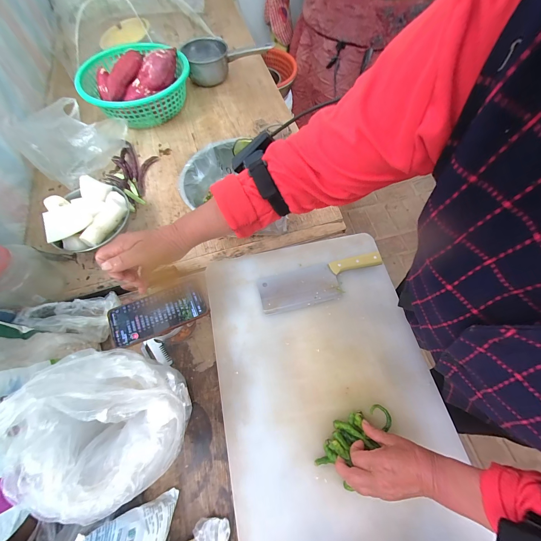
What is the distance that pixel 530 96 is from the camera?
0.14 meters

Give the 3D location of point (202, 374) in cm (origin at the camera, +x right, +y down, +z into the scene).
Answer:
(-13.3, 20.2, 49.7)

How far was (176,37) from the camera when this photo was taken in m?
1.05

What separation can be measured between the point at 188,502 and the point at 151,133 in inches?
37.60

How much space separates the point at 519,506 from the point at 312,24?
1841 mm

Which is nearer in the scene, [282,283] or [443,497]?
[443,497]

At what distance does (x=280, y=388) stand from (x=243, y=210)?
0.34m

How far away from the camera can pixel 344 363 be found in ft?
1.64

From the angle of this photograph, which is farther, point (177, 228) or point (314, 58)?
point (314, 58)

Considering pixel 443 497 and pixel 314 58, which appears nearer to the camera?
pixel 443 497

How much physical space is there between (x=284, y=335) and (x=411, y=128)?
409 millimetres

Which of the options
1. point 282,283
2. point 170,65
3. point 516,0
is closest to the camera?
point 516,0

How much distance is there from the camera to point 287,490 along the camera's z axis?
1.350ft

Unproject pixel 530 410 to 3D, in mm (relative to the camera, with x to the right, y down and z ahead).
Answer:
(221, 118, 217)

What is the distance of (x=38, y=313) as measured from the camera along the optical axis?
0.53 m

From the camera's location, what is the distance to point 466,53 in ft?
0.51

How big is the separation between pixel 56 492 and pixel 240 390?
0.27 metres

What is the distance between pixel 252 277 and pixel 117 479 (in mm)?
380

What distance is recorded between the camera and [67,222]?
1.784 ft

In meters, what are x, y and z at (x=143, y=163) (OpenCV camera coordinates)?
(-0.376, -0.318, 0.759)

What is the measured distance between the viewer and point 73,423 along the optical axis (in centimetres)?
31.4

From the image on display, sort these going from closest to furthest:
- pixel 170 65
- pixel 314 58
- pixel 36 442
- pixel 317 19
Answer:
pixel 36 442 → pixel 170 65 → pixel 317 19 → pixel 314 58

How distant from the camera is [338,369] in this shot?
0.49 meters
